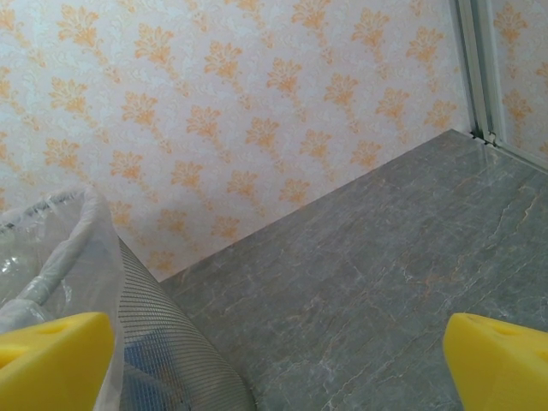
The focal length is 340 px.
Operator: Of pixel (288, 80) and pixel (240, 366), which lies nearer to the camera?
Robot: Pixel (240, 366)
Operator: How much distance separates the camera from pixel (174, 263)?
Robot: 64.0 cm
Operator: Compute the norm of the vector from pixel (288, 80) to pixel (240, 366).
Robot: 40.7 cm
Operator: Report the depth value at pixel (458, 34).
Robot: 50.3 cm
